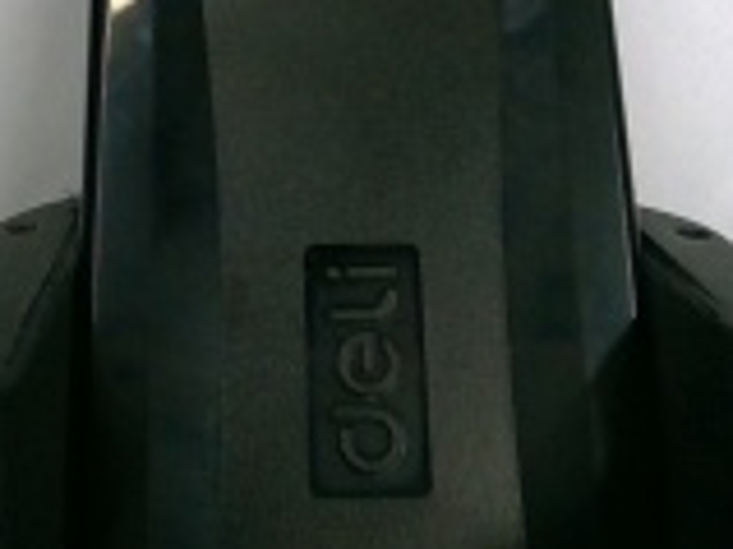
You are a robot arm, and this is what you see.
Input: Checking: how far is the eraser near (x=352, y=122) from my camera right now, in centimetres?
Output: 8.0cm
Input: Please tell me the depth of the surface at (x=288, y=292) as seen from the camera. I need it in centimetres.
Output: 7.6cm
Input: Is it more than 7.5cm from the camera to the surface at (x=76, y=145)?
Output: Yes
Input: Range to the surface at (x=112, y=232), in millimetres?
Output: 76mm
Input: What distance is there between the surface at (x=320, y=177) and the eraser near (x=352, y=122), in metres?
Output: 0.005m
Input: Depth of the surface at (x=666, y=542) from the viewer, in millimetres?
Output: 77mm
